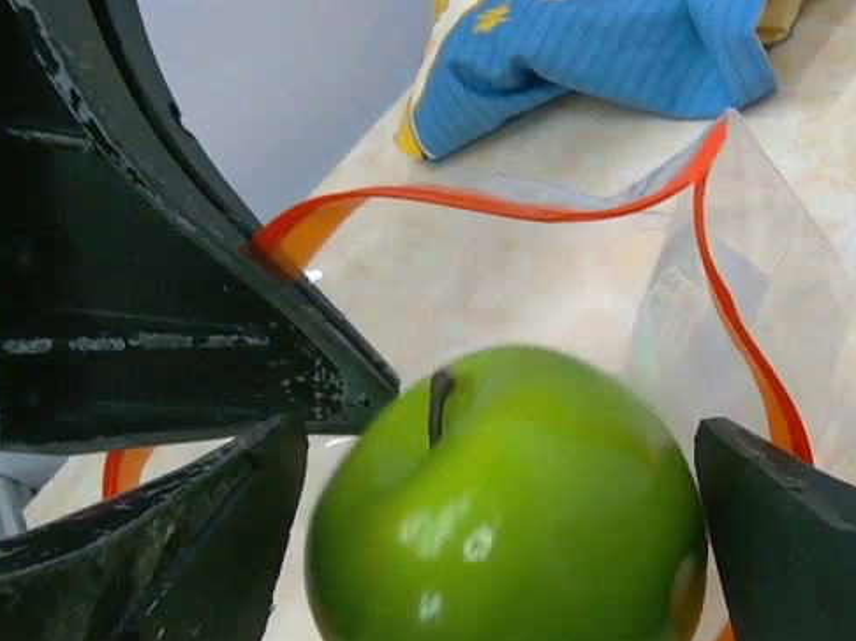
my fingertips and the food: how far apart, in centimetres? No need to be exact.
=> 4
